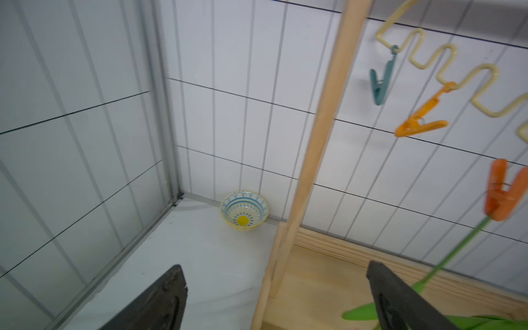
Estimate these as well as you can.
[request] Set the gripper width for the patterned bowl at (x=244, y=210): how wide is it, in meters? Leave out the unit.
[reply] 0.101
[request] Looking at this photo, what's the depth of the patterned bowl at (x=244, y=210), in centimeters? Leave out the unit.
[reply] 50.2
